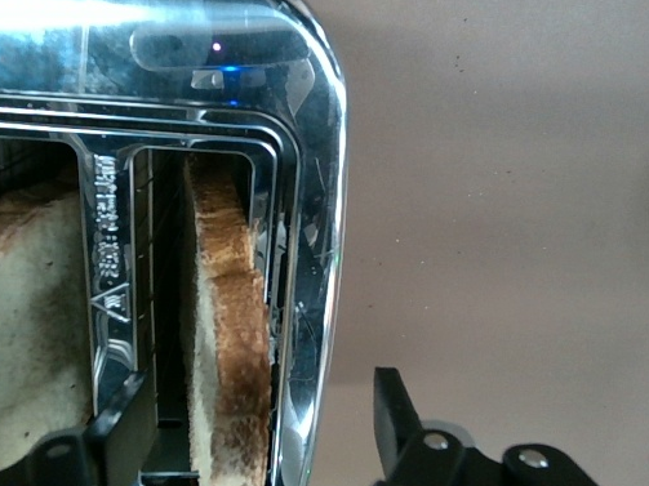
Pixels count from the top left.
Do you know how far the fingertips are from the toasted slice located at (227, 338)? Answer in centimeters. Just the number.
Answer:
4.2
